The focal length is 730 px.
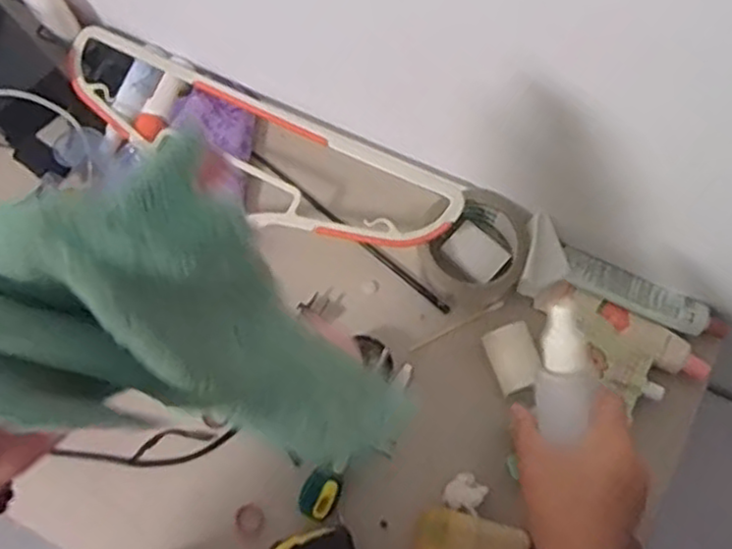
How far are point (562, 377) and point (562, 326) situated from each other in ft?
0.12

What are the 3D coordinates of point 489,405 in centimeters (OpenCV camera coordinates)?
(10.5, 11.1, 61.7)

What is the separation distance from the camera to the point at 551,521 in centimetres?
43.3

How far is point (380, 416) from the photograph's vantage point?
396 mm

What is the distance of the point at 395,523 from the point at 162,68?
470 millimetres

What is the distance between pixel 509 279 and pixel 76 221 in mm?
442

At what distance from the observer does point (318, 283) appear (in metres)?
0.66

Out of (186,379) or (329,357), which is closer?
(186,379)

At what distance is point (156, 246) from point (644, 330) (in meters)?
0.48

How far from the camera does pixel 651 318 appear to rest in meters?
0.62

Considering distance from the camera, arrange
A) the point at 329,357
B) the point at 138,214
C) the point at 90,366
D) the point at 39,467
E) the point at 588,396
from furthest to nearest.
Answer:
the point at 39,467, the point at 588,396, the point at 329,357, the point at 90,366, the point at 138,214

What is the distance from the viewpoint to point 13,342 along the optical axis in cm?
26.5

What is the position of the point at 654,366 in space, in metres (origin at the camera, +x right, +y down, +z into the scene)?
(0.243, 0.078, 0.612)

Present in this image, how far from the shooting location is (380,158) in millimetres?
659

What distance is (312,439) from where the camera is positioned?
0.37m

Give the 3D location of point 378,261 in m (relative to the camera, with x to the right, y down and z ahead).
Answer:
(0.012, -0.011, 0.652)

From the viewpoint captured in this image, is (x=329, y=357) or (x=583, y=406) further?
(x=583, y=406)

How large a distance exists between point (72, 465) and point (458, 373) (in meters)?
0.33

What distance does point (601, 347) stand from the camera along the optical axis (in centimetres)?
61.7

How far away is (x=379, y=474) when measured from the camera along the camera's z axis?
2.029 feet

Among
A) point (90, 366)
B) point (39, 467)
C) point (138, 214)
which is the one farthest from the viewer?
point (39, 467)

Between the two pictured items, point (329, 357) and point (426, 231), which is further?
point (426, 231)

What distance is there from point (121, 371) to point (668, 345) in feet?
1.55
